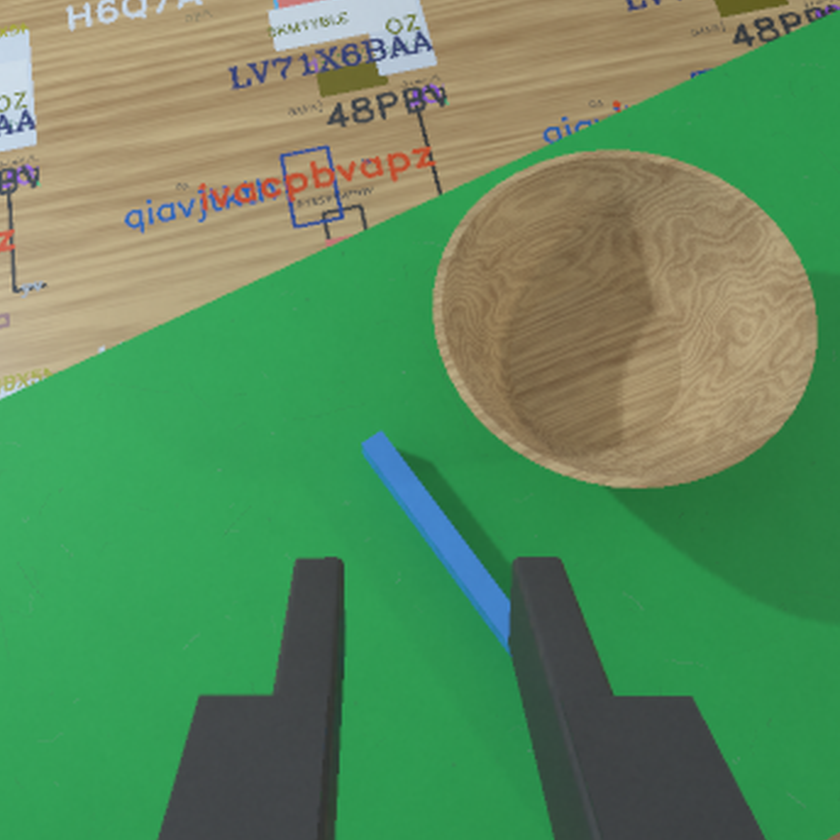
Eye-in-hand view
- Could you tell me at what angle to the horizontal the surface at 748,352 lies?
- 60°
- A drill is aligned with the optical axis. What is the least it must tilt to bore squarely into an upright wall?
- 70°
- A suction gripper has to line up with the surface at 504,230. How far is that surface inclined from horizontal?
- 62°
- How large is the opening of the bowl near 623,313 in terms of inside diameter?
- 10.8 centimetres
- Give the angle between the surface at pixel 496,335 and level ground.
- 56°
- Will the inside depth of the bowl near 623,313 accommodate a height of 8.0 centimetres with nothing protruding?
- no
